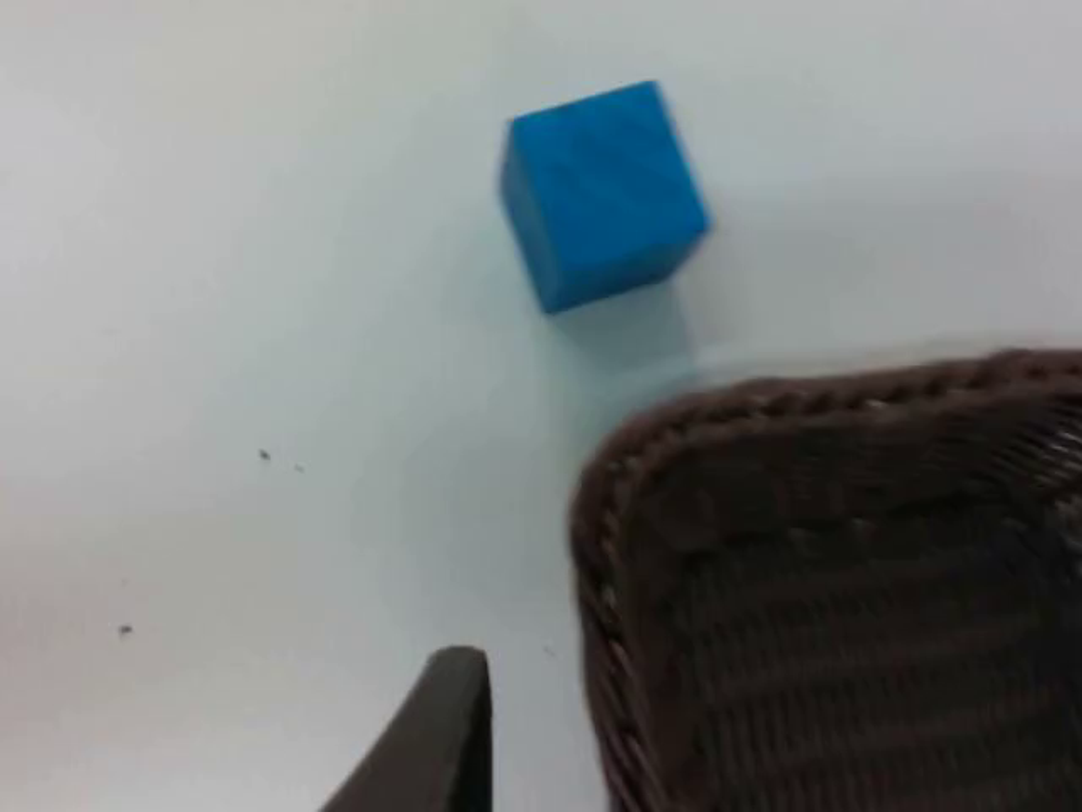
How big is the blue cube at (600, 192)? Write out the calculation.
Actual size ≈ 6.3 cm
Endpoints: (571, 102), (631, 289)
Size in pixels = √((631 − 571)² + (289 − 102)²) = 196 px
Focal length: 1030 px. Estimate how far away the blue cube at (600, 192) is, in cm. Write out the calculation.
Distance from the camera = focal length × actual size / size in pixels = 1030 × 6.3 / 196 = 33.1 cm
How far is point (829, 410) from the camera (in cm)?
28.8
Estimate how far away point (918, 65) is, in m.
0.384
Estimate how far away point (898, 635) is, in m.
0.330
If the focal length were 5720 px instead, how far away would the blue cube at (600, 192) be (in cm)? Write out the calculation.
Distance from the camera = focal length × actual size / size in pixels = 5720 × 6.3 / 196 = 183.9 cm
